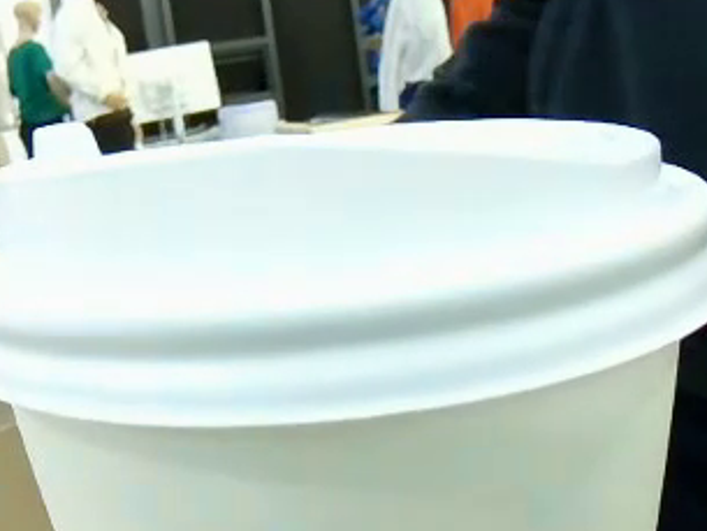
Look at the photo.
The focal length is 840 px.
Q1. Depth of the spot at pixel (75, 89) from the viewer? Tell me briefly.
A1. Looks like 3.89 m.

Q2. Determine whether the spot at pixel (12, 427) or the spot at pixel (314, 19) is closer to the camera. Answer in a sentence.
A2. The spot at pixel (12, 427) is closer.

Q3. Need depth of the spot at pixel (314, 45) from the camera. Answer in a sentence.
A3. That's 6.65 m.

